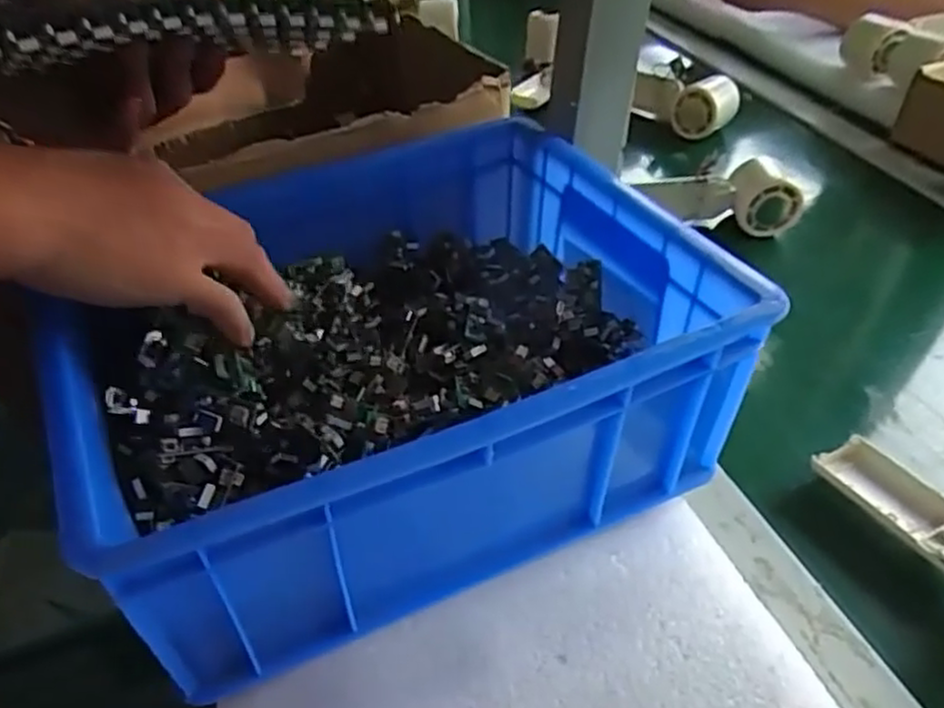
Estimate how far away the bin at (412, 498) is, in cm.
41.7
